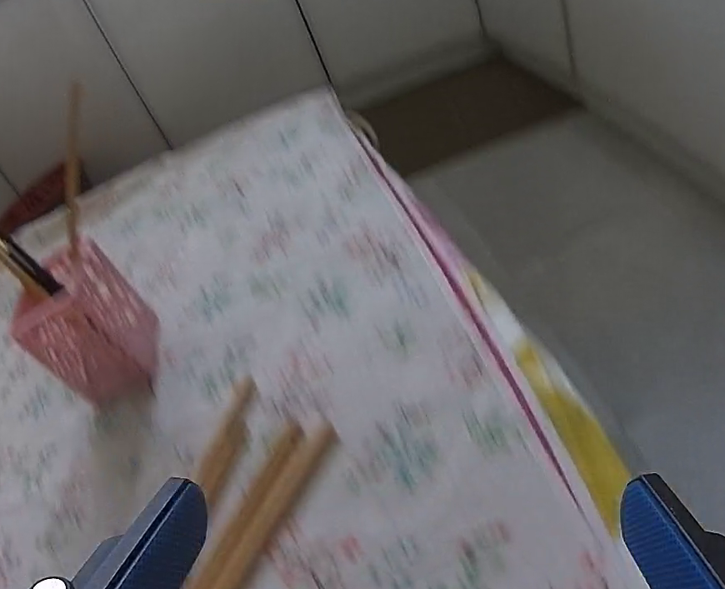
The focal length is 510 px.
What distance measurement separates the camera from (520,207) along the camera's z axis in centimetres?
79.7

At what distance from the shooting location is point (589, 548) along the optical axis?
177 mm

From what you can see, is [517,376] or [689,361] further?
[689,361]

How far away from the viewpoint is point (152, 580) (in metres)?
0.080

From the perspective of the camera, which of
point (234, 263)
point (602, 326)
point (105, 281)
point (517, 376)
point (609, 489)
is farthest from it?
point (602, 326)

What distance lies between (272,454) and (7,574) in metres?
0.259

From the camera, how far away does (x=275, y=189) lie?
45.7cm

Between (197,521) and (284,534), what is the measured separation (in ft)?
0.505

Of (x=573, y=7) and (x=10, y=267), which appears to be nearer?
(x=10, y=267)

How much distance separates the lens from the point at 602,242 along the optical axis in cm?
69.2

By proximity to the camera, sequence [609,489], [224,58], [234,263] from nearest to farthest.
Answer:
[609,489] < [234,263] < [224,58]

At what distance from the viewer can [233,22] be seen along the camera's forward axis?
0.969m

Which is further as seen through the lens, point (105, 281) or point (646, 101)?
point (646, 101)

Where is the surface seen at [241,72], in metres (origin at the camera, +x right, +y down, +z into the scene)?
(-0.277, -0.496, 1.049)

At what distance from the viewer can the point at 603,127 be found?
0.875 metres

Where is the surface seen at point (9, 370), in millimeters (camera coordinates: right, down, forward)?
(-377, 70, 447)

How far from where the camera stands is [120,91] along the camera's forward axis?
3.220 ft

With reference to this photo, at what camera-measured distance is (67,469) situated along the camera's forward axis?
0.329 m

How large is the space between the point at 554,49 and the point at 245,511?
974 millimetres

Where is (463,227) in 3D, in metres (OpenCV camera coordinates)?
(0.161, -0.108, 0.810)

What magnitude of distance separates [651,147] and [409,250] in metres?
0.696

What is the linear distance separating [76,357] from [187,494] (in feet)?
0.918

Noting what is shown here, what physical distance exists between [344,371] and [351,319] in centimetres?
3.9
